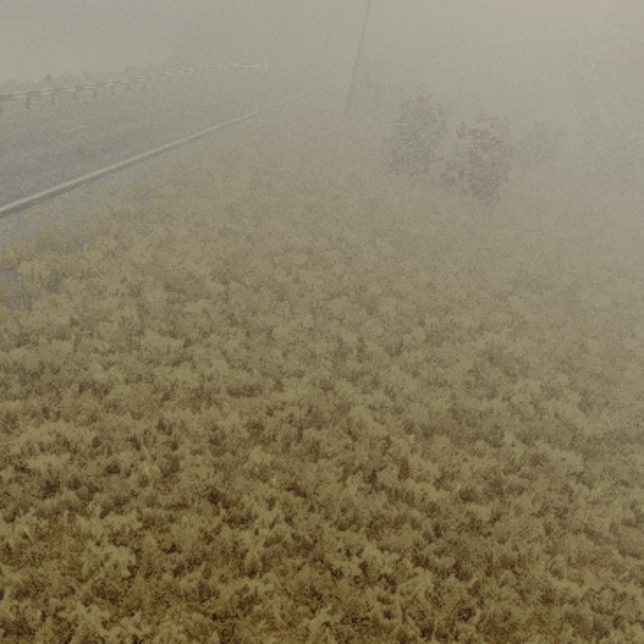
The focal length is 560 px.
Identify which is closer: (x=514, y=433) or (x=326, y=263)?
(x=514, y=433)

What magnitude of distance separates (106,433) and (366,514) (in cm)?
451

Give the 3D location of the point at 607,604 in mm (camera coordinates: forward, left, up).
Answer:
(7643, -4157, -4108)

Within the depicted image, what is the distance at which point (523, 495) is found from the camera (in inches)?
366

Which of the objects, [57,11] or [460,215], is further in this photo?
[57,11]

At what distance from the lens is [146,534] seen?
7071 mm

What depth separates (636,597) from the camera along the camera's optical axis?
7563 mm

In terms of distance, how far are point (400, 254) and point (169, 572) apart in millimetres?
13751

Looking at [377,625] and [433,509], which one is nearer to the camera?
[377,625]

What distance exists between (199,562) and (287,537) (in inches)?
50.6

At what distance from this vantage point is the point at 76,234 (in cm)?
1660

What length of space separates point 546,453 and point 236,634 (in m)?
7.04

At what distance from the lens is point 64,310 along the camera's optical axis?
1242 cm

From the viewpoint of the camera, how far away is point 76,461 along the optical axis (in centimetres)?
833

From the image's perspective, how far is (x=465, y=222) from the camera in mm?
23811

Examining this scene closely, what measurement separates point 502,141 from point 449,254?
32.7 feet

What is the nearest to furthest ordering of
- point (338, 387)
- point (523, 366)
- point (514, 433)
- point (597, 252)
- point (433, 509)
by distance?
point (433, 509), point (514, 433), point (338, 387), point (523, 366), point (597, 252)

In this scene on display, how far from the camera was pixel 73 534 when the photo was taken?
7615mm

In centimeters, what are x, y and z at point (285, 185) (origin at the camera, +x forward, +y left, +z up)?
(2412, 147, 536)

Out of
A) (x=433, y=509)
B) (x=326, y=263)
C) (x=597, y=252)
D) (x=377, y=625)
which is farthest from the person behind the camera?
(x=597, y=252)

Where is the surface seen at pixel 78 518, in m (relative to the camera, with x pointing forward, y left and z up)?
(7.50, 3.39, -2.75)
